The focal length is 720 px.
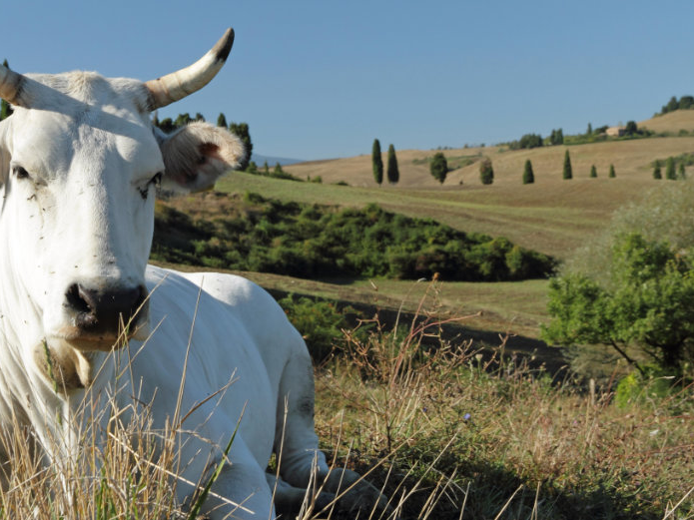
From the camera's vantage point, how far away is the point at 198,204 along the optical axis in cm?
4660

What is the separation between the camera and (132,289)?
217cm

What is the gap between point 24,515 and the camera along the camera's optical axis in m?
2.11

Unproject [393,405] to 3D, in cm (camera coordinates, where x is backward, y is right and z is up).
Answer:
(-511, 33, -103)

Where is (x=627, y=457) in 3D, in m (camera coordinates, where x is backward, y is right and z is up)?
(-5.10, 1.92, -1.36)

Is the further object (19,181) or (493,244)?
(493,244)

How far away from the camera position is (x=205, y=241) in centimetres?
3981

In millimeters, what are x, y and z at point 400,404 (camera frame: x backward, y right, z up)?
(-5088, 374, -1015)

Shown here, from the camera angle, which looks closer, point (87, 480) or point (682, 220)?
point (87, 480)

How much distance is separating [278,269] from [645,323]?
73.2 feet

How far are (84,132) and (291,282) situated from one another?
23.6 m

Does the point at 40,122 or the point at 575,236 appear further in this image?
the point at 575,236

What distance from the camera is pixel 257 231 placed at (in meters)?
46.2

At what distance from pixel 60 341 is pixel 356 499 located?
6.10ft

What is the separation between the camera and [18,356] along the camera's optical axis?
2.66 metres

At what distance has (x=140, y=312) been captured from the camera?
7.33 feet

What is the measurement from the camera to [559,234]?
2253 inches

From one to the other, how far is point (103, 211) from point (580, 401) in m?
7.44

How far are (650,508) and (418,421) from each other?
1.51m

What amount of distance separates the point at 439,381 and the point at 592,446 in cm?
112

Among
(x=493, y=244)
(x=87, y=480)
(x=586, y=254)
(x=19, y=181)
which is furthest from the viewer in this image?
(x=493, y=244)

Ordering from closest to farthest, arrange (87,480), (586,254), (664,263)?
(87,480) < (664,263) < (586,254)

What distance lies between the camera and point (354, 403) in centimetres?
544
